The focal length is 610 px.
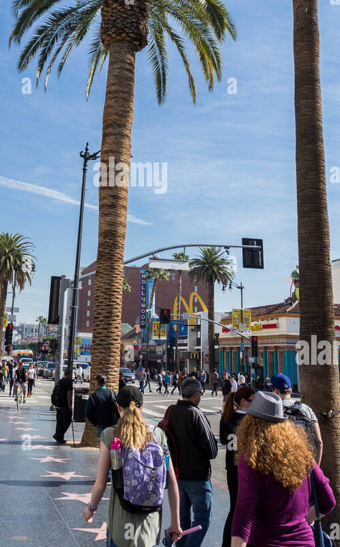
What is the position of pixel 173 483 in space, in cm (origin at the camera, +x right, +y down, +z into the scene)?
(2, 144, 443)

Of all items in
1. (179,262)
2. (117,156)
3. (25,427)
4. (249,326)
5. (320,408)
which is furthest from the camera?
(249,326)

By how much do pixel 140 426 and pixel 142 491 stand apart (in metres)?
0.41

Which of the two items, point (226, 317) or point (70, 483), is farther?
point (226, 317)

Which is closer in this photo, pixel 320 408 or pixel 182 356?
pixel 320 408

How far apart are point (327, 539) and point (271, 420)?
2.02 metres

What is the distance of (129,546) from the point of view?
3.95 meters

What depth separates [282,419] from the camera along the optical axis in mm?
3690

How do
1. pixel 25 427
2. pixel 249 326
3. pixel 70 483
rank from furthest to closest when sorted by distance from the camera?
pixel 249 326 > pixel 25 427 > pixel 70 483

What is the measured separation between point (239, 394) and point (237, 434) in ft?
9.55

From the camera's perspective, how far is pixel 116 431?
422 cm

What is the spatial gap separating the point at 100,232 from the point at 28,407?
1486 centimetres

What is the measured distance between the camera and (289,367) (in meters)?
52.1

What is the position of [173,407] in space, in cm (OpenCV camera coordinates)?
(3, 141, 671)

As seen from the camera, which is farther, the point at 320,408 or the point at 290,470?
the point at 320,408

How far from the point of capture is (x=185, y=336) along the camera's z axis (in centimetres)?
7113

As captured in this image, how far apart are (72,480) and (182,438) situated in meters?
5.21

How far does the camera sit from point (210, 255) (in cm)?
7057

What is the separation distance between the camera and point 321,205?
737 centimetres

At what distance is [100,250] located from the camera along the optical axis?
15.1m

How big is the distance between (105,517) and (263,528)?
563 cm

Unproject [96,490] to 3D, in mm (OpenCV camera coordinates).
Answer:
(-491, 1417, 4181)

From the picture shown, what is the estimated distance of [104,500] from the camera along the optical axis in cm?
972
